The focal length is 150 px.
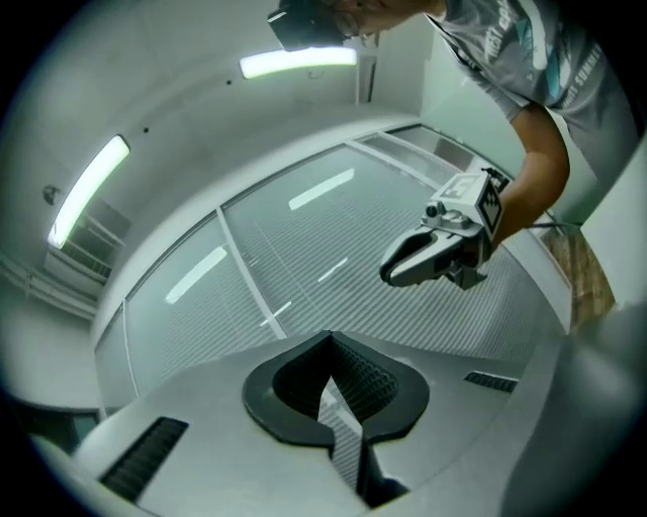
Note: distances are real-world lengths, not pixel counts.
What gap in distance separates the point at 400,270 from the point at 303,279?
22.15 inches

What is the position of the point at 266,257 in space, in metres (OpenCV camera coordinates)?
(-0.314, -0.008, 0.773)

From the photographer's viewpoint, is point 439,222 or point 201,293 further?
point 201,293

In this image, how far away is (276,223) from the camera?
88.5 cm

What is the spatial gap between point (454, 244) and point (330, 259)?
595 mm

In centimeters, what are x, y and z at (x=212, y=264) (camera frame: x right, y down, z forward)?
(-68.3, 2.7, 79.7)

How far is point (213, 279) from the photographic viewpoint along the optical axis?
747 millimetres

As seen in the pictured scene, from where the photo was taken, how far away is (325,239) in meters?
0.79

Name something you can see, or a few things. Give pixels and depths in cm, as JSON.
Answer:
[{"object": "slats", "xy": [303, 252], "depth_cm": 76.6}]

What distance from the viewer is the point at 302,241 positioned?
799mm

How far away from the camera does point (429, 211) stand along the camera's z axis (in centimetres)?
20.2

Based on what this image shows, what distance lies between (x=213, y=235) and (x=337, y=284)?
901 millimetres

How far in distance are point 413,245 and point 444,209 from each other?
0.237 ft

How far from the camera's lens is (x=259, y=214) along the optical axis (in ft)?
3.11

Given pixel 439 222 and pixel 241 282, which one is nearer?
pixel 439 222

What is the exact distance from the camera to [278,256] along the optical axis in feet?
2.52

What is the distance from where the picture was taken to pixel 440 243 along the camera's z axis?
172mm
